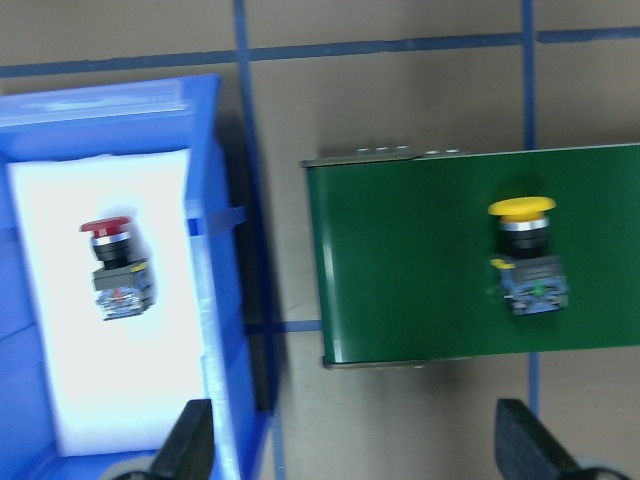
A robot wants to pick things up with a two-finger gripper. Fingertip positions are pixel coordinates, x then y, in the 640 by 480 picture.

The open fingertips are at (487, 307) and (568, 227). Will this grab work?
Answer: No

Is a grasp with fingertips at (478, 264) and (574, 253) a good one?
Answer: Yes

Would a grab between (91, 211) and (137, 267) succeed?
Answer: No

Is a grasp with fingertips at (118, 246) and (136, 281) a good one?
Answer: No

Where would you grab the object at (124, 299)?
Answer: [[81, 279], [170, 252]]

